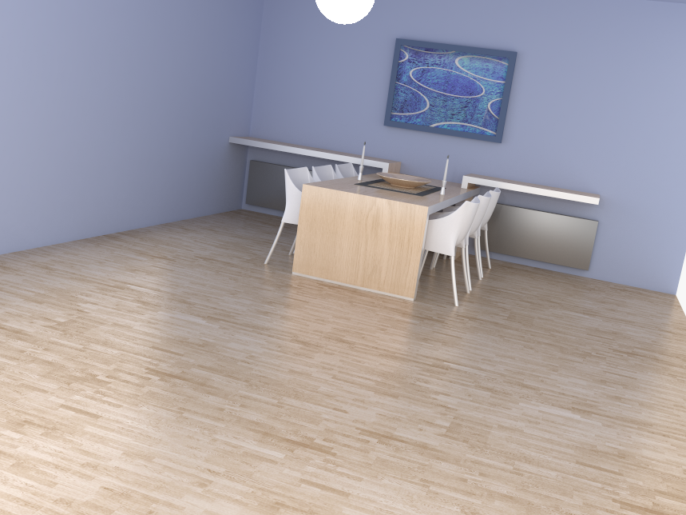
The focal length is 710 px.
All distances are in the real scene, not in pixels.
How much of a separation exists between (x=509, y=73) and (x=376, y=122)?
1.48 metres

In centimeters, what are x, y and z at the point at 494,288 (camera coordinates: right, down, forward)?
(131, 26, 606)

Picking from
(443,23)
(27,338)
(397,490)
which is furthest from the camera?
(443,23)

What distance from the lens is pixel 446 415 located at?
335 cm

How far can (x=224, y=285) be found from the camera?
5021 millimetres

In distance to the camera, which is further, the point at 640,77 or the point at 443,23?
the point at 443,23

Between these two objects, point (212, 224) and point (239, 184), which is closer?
point (212, 224)

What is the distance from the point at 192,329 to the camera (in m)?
4.05

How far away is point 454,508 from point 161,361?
1679 millimetres

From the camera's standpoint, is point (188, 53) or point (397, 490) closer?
point (397, 490)

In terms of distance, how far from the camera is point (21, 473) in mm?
2442

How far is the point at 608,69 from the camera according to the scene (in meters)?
6.71

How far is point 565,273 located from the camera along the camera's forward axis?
23.4 feet

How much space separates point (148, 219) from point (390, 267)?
2.56 m

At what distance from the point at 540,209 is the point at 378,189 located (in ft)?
7.22

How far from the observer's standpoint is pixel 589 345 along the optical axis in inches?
188

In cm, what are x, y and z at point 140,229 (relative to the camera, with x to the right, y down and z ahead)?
(-184, -26, 648)

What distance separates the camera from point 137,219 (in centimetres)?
646

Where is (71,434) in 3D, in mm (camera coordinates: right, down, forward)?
(-1030, 671, 2739)

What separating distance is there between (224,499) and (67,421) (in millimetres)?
804

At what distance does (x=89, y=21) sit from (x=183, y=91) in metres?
1.40

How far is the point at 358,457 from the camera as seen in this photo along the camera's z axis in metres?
2.85

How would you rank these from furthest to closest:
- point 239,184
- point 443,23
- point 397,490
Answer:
point 239,184
point 443,23
point 397,490
